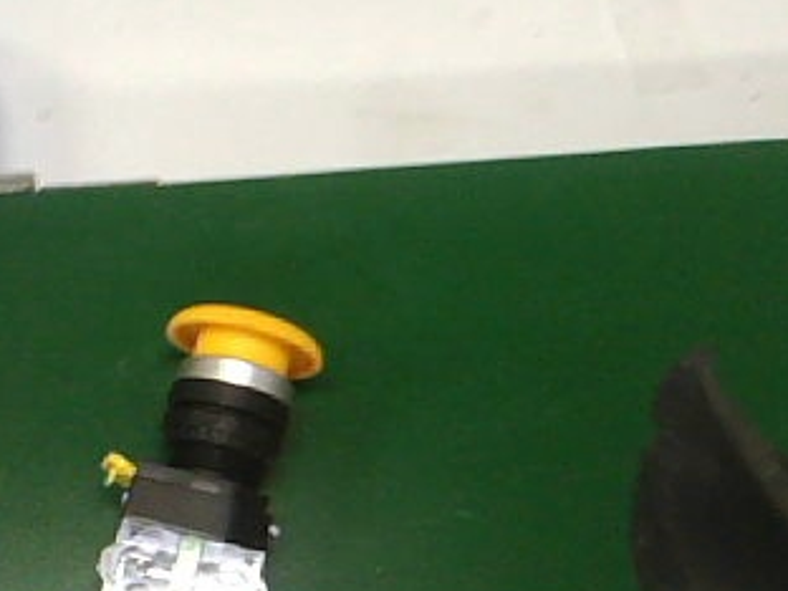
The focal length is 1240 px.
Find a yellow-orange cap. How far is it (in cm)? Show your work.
Pixel: (210, 329)
Edge pixels: (174, 320), (321, 355)
Span in the image = √((321 - 174)² + (355 - 320)²) = 151 px
Physical span ≈ 3.7 cm
Distance = focal length × physical span / span in the image = 1240 × 3.7 / 151 = 30.4 cm
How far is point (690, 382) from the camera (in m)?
0.108
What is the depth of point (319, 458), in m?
0.306
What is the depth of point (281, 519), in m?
0.298
